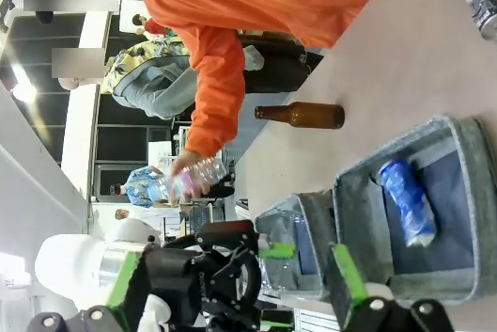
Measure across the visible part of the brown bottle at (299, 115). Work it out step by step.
True span ≈ 5.2 cm
Edge pixels: (299, 127), (300, 102)
Apparent span = √((300 − 299)² + (127 − 102)²) = 25 px
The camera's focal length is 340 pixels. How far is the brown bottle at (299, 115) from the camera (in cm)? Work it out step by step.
Depth = focal length × true span / apparent span = 340 × 5.2 / 25 = 70.7 cm
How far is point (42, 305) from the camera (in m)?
3.116
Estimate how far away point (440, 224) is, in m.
0.419
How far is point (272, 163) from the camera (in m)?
1.105
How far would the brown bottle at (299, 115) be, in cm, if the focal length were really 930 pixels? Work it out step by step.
Depth = focal length × true span / apparent span = 930 × 5.2 / 25 = 193.4 cm
